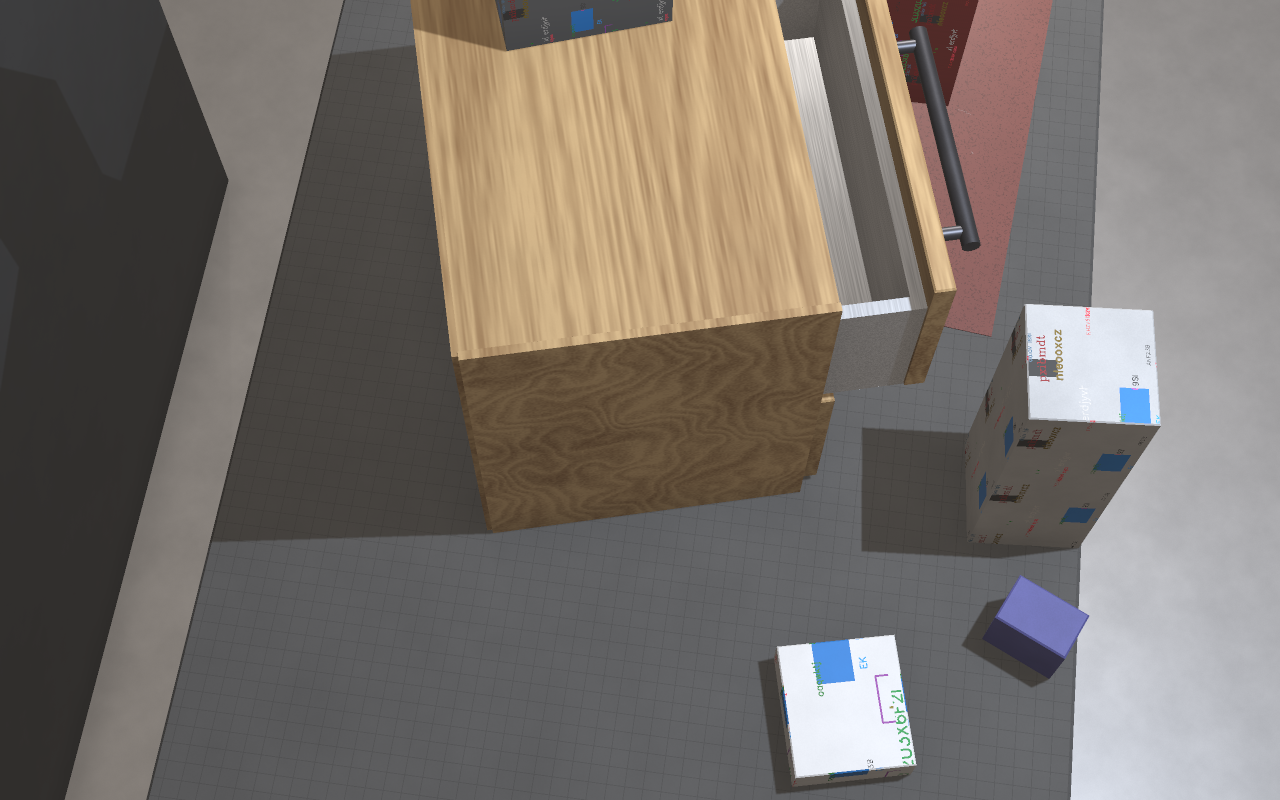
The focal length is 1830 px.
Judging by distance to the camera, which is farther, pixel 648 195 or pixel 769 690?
pixel 769 690

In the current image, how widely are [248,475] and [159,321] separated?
2.481 ft

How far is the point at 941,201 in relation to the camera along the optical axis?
1.278m

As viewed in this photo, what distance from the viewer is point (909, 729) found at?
1101 mm

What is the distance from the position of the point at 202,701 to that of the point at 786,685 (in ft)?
1.180

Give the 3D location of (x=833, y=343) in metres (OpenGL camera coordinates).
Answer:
(0.104, 0.030, -0.987)

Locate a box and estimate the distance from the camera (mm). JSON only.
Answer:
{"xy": [1061, 424], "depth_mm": 998}

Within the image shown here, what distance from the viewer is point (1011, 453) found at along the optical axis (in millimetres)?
1039

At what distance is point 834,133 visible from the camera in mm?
1142

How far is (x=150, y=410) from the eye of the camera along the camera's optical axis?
1.905 meters

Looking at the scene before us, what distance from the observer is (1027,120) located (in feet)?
4.283

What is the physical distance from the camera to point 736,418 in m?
1.062

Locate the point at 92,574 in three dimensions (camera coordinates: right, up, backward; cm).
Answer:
(-53.5, -17.0, -179.1)

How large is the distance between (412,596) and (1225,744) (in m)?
1.006

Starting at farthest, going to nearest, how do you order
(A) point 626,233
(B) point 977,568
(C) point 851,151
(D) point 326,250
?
(D) point 326,250 → (B) point 977,568 → (C) point 851,151 → (A) point 626,233

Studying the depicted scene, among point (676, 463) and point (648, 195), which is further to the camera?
point (676, 463)

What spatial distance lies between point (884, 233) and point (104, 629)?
110.8cm

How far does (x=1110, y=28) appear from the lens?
217.0 centimetres
